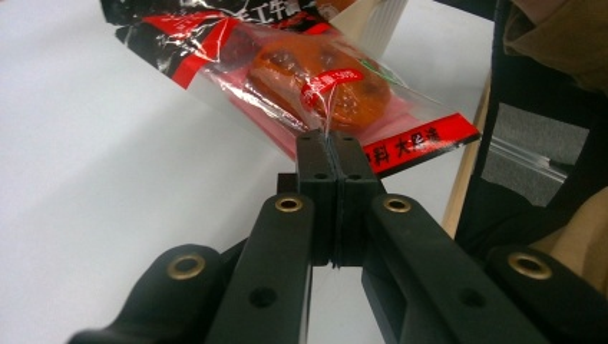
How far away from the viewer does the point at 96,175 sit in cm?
22.3

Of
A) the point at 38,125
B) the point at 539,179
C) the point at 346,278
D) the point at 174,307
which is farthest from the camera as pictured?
the point at 539,179

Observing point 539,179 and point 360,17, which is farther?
point 539,179

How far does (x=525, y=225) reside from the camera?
29.0cm

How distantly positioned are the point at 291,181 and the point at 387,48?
324 millimetres

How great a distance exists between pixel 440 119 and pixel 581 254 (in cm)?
17.9

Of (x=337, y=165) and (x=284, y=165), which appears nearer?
(x=337, y=165)

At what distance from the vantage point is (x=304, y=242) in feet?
0.21

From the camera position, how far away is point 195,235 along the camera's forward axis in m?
0.20

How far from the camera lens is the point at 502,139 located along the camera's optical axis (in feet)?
4.52

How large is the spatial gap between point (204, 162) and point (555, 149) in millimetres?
1644

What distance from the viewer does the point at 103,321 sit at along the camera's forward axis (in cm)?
16.7

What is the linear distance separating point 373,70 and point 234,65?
6.2 cm

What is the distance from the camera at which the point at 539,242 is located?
0.27 meters

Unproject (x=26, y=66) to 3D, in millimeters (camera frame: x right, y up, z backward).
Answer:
(-257, 98, -287)

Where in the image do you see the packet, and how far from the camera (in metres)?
(321, 79), 0.127 metres

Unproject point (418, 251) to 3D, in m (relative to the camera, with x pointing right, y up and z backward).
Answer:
(0.023, -0.016, -0.061)

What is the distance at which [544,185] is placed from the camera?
4.049 ft
